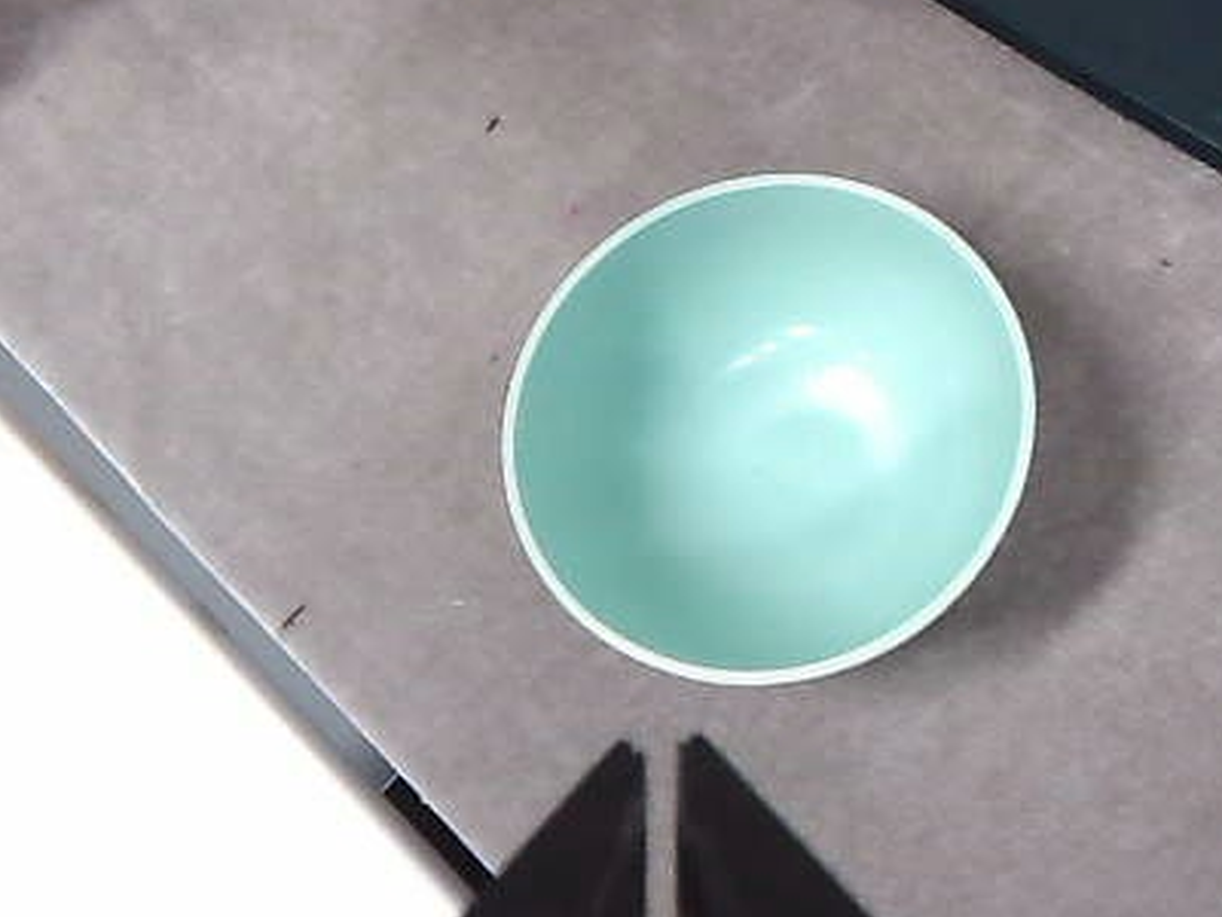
Would you say the teal bowl near (768, 429) is wider than 60 millimetres? Return a boolean.

True

Estimate the camera's range to the teal bowl near (768, 429). Report lengths in millimetres.

358

